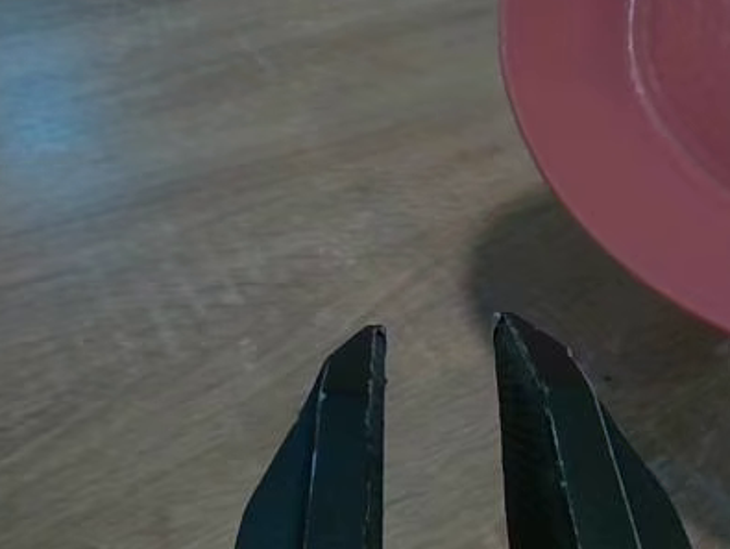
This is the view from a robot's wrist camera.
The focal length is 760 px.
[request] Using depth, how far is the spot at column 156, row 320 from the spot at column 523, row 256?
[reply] Just about 13.6 cm.
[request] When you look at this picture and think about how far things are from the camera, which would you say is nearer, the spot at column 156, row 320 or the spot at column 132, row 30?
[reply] I'd say the spot at column 156, row 320.
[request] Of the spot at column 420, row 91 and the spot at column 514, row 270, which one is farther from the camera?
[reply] I'd go with the spot at column 420, row 91.
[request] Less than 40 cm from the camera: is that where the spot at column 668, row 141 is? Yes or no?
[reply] Yes.
